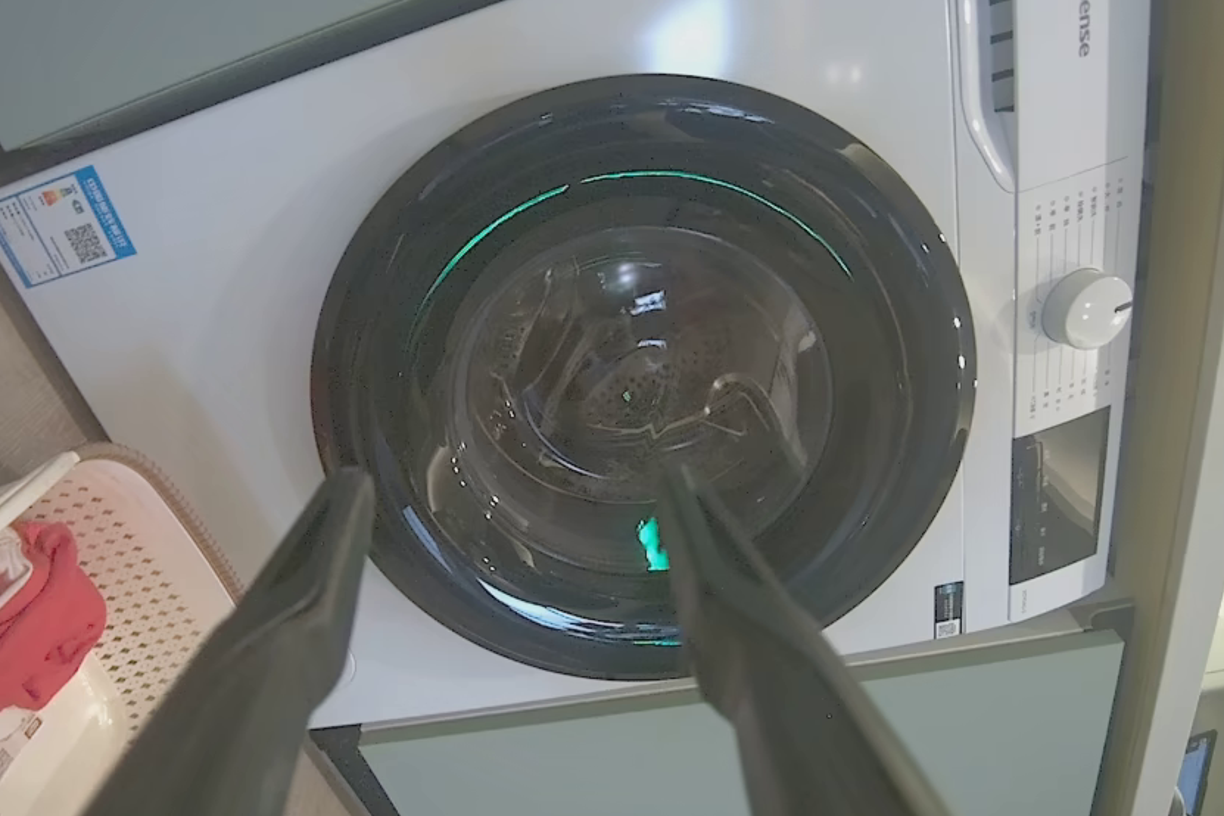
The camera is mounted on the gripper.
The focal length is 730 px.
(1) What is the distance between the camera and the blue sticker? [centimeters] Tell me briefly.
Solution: Maybe 55 cm.
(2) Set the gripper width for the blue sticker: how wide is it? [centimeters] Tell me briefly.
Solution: Looks like 7 cm.
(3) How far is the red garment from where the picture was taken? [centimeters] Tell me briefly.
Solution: That's 41 cm.
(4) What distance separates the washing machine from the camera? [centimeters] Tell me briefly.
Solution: It's about 50 cm away.
